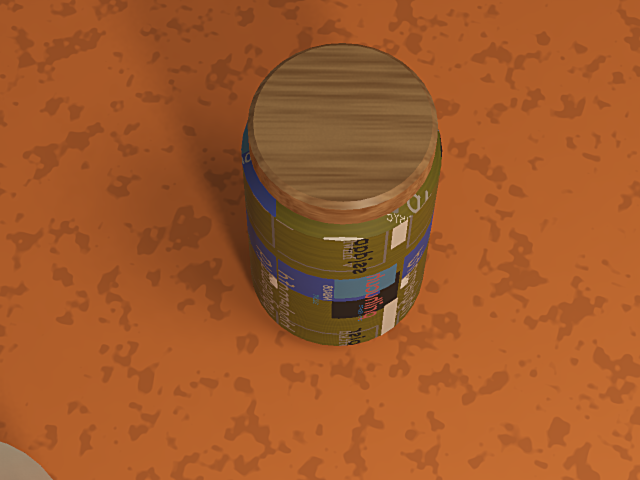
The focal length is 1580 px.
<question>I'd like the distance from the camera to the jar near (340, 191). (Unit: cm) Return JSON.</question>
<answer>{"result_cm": 52.2}</answer>
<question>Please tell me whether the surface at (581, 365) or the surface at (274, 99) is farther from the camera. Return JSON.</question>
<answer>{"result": "surface at (581, 365)"}</answer>
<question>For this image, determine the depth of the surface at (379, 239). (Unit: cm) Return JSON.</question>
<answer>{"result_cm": 54.1}</answer>
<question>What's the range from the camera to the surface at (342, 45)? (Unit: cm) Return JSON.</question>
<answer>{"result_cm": 54.6}</answer>
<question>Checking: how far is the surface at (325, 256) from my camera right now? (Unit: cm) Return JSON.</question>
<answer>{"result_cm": 54.9}</answer>
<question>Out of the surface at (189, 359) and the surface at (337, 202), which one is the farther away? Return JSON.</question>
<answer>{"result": "surface at (189, 359)"}</answer>
